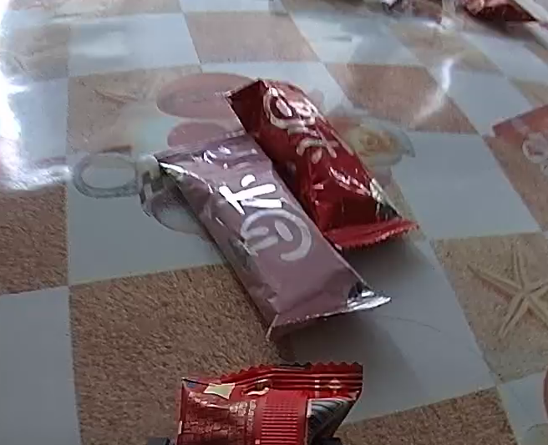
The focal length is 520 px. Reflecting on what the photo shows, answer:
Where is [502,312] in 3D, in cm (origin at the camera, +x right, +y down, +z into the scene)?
(8.5, 3.0, 17.4)

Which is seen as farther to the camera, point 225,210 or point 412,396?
point 225,210

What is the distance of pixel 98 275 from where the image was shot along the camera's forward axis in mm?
157

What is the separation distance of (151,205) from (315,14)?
19.6 centimetres

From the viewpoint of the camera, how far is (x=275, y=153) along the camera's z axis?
192mm

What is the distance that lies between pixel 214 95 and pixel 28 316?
0.432 feet

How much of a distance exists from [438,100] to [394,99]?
0.028m

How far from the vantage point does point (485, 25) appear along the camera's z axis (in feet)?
1.204

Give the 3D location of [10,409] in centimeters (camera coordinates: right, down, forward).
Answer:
(-7.4, 4.9, 12.2)

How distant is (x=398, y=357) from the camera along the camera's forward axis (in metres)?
0.154

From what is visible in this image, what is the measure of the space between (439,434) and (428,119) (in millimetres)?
161

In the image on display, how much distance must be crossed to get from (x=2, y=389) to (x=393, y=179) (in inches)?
6.52

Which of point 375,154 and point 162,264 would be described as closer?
point 162,264

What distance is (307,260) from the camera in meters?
0.157

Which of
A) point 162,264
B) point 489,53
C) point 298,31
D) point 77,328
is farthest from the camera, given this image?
point 489,53

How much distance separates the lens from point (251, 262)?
0.507ft

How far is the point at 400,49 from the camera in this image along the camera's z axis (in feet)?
0.974

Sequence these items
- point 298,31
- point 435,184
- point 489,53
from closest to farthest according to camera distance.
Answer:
point 435,184
point 298,31
point 489,53

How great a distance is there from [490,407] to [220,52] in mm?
209

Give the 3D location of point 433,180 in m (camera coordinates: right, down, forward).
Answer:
(0.069, -0.020, 0.216)

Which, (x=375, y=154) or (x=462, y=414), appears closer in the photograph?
(x=462, y=414)

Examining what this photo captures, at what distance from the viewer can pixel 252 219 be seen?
0.164 m

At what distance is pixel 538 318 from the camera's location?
176 millimetres
